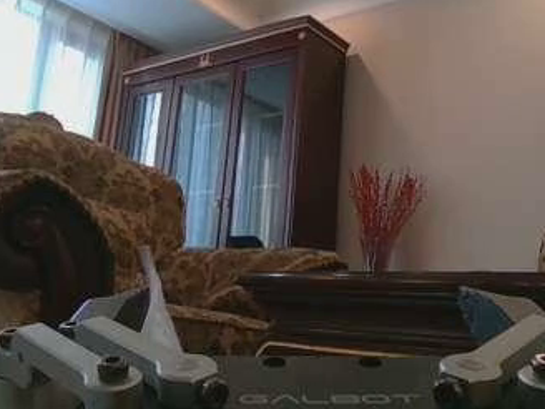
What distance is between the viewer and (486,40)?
3.31 meters

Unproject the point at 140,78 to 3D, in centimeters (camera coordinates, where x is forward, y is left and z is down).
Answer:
(438.3, 89.8, -85.8)

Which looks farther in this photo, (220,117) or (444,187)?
(220,117)

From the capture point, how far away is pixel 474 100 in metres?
3.29

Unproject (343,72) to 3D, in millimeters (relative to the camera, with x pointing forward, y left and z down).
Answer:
(3807, -419, -785)

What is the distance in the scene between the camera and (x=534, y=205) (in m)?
3.00

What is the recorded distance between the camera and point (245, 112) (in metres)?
3.71

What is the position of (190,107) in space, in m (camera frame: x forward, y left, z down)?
(4.093, 0.519, -0.620)

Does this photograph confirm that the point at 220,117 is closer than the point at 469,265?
No

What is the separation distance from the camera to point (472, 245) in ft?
10.29

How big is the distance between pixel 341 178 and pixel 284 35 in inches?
34.08

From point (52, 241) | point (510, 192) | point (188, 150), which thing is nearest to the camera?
point (52, 241)

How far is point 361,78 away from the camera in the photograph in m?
3.76

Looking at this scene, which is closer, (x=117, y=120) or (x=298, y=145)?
(x=298, y=145)

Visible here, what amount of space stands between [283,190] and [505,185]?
109.5 centimetres

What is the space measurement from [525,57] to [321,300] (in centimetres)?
263.9

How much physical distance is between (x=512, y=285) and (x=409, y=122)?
2.82m

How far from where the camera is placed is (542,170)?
3.00 m

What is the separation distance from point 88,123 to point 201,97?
85.0 cm

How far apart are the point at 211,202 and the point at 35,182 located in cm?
256.7

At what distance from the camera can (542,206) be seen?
2.97m

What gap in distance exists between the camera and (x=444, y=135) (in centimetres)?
335.0

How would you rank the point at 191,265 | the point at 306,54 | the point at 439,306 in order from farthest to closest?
the point at 306,54 → the point at 191,265 → the point at 439,306
